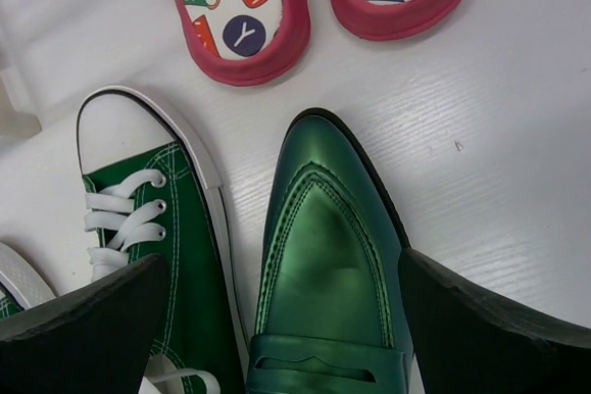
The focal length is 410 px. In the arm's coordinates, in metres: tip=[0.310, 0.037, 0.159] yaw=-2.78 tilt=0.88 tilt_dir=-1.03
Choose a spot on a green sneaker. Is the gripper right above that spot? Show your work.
Green sneaker: at (152, 180)
Going straight down, the gripper lands at: (318, 240)
Gap right in the image ≈ -0.105 m
Gap up in the image ≈ 0.038 m
Image right, in the arm's axes = (cos(yaw), sin(yaw)) = (cos(-2.78), sin(-2.78)) = (-0.935, -0.354)
Image up, in the arm's axes = (-sin(yaw), cos(yaw)) = (0.354, -0.935)
Move = gap right · image right + gap up · image up = -0.105 · (-0.935, -0.354) + 0.038 · (0.354, -0.935) = (0.112, 0.002) m
Target = tip + move = (0.310, 0.037) + (0.112, 0.002) = (0.422, 0.039) m
Length of the move = √(0.112² + 0.002²) = 0.112 m
Lined up (within 0.02 m)? 0.112 ≥ 0.02, so no
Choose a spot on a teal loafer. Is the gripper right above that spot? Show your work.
Teal loafer: at (331, 344)
Going straight down, the gripper lands at: (318, 240)
Gap right in the image ≈ 0.008 m
Gap up in the image ≈ -0.054 m
Image right, in the arm's axes = (cos(yaw), sin(yaw)) = (cos(-2.78), sin(-2.78)) = (-0.935, -0.354)
Image up, in the arm's axes = (-sin(yaw), cos(yaw)) = (0.354, -0.935)
Move = gap right · image right + gap up · image up = 0.008 · (-0.935, -0.354) + (-0.054) · (0.354, -0.935) = (-0.027, 0.048) m
Target = tip + move = (0.310, 0.037) + (-0.027, 0.048) = (0.283, 0.085) m
Length of the move = √((-0.027)² + 0.048²) = 0.055 m
Lined up (within 0.02 m)? 0.055 ≥ 0.02, so no
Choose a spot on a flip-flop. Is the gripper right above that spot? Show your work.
Flip-flop: at (243, 11)
Going straight down, the gripper lands at: (318, 240)
Gap right in the image ≈ -0.044 m
Gap up in the image ≈ 0.138 m
Image right, in the arm's axes = (cos(yaw), sin(yaw)) = (cos(-2.78), sin(-2.78)) = (-0.935, -0.354)
Image up, in the arm's axes = (-sin(yaw), cos(yaw)) = (0.354, -0.935)
Move = gap right · image right + gap up · image up = -0.044 · (-0.935, -0.354) + 0.138 · (0.354, -0.935) = (0.090, -0.113) m
Target = tip + move = (0.310, 0.037) + (0.090, -0.113) = (0.400, -0.076) m
Length of the move = √(0.090² + (-0.113)²) = 0.144 m
Lined up (within 0.02 m)? 0.144 ≥ 0.02, so no
